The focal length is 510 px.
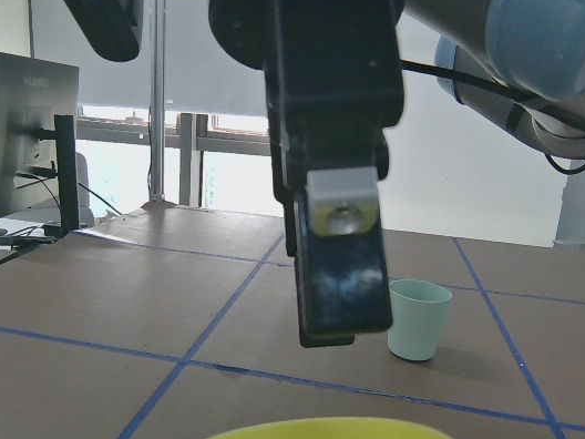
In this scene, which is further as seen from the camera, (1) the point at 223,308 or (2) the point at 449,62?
(1) the point at 223,308

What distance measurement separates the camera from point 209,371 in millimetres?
569

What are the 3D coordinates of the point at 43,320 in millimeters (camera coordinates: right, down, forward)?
(-322, 131, 654)

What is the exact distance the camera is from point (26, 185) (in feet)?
3.50

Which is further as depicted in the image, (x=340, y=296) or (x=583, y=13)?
(x=583, y=13)

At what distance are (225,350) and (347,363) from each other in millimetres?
149

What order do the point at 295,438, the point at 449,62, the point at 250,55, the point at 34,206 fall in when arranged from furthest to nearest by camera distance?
the point at 34,206 > the point at 449,62 > the point at 250,55 > the point at 295,438

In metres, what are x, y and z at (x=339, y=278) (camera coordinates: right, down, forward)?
(0.010, 0.013, 0.112)

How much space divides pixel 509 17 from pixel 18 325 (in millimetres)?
638

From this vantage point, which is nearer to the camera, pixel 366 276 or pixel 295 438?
pixel 366 276

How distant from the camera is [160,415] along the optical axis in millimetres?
484

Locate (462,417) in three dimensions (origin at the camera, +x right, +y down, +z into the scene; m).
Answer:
(0.174, 0.203, 0.524)

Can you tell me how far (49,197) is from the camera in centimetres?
116.9

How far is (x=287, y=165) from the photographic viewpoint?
0.376 ft

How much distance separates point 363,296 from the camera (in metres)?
0.11

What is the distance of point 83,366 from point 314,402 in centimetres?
25.6

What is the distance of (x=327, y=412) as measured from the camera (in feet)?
1.68

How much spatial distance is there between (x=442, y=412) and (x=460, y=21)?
40.5 centimetres

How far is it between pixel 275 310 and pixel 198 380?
0.22 metres

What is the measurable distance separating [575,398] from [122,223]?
929mm

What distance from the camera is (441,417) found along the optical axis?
521 mm

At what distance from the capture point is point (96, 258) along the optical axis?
907 millimetres

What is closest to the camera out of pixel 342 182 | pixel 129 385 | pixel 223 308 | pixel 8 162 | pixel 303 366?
pixel 342 182
